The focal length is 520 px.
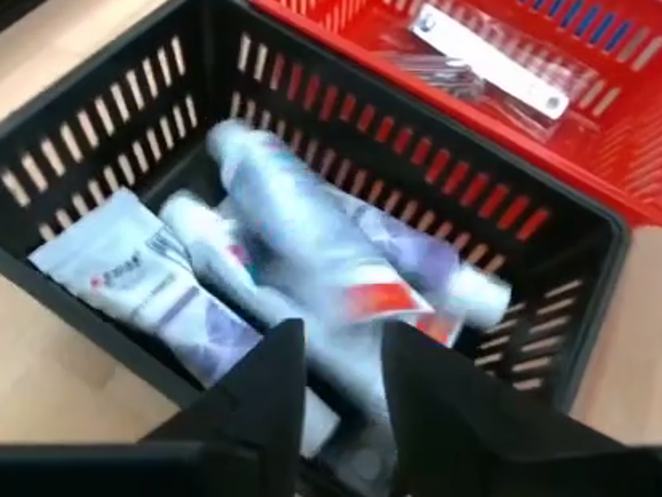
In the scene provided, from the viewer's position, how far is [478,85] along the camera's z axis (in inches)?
9.38

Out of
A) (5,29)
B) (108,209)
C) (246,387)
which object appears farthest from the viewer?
(5,29)

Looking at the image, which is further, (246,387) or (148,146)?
(148,146)

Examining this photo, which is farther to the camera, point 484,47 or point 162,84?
point 484,47

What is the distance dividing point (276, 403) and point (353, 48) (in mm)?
125

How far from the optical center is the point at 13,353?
151mm

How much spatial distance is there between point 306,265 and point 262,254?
0.02 m

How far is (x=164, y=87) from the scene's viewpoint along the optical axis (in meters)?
0.17

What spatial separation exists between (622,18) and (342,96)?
13.3 cm

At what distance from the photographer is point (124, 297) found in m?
0.14

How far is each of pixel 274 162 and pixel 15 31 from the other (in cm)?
13.8

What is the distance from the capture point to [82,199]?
0.513 feet

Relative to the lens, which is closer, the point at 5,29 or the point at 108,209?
the point at 108,209

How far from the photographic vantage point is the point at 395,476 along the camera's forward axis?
0.15 m

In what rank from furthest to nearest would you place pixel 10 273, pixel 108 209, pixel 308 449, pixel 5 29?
pixel 5 29, pixel 108 209, pixel 308 449, pixel 10 273

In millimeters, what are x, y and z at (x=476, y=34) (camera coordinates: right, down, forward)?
(65, -97, 239)

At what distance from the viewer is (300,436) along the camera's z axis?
9.3 cm

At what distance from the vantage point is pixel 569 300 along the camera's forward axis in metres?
0.15

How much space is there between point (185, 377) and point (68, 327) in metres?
0.05

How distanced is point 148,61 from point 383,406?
4.93 inches

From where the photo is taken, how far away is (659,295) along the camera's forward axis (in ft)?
0.69

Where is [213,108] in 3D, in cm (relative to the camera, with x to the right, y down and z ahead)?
(-4.4, -5.3, 19.4)

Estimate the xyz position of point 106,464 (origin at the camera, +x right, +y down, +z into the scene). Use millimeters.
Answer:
(-15, 14, 33)
